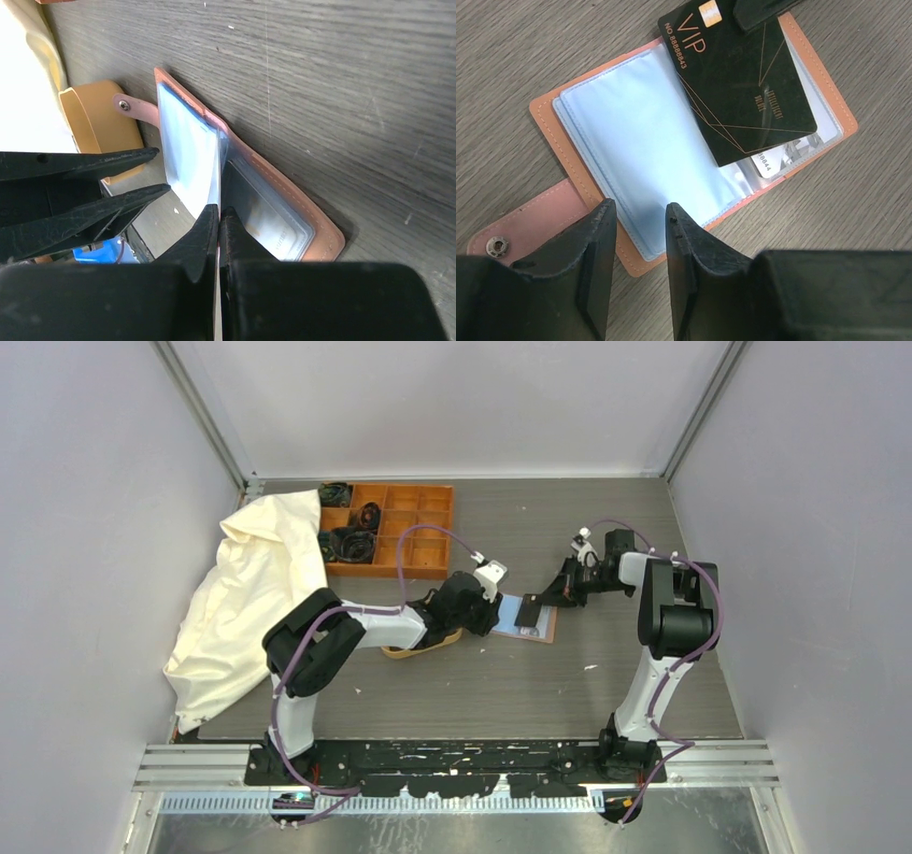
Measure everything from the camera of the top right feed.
### How far must the arm move sideways so the gripper is aligned with the black card at pixel <743, 89>? Tell me briefly.
For the black card at pixel <743, 89>: 0.052 metres right.

### Compute the lateral displacement of the open card holder at pixel <628, 147> from the center of the fingertips. Answer in a sentence.
I'd say 0.006 metres left.

### how far do the fingers have to go forward to get to the open card holder at pixel <628, 147>
Tell me briefly.
Something like 0.031 metres.

### How far should the end effector advance along its axis to be level with the black card at pixel <743, 89>? Tell me briefly.
0.049 metres along the approach axis.

